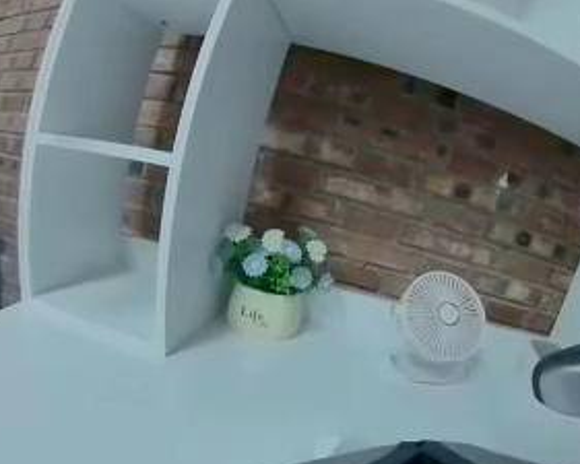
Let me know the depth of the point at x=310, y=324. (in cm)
The depth is 59.7 cm.

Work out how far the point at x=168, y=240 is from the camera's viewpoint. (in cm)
It's about 40.6 cm away.

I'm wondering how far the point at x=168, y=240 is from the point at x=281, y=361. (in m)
approx 0.233 m

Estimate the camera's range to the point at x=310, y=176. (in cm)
The point at x=310, y=176 sits about 66.3 cm away.

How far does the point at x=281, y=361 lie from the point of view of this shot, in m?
0.464 m, roughly.

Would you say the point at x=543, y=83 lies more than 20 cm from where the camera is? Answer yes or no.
yes

